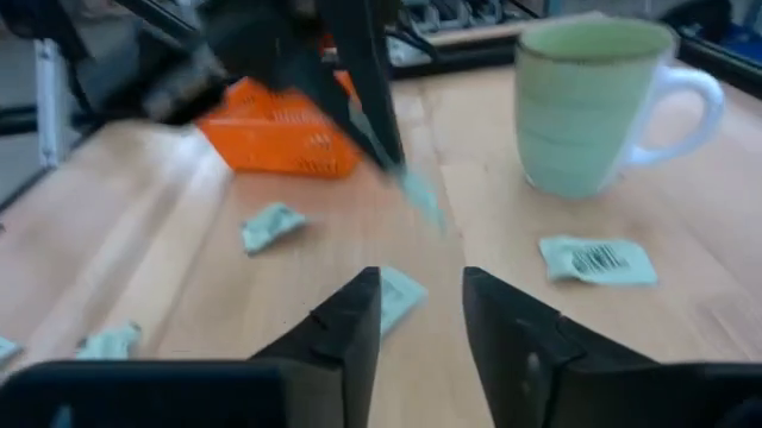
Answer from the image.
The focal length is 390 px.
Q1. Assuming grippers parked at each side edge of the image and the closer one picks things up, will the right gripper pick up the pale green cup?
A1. yes

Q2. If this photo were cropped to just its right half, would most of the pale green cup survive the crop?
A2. yes

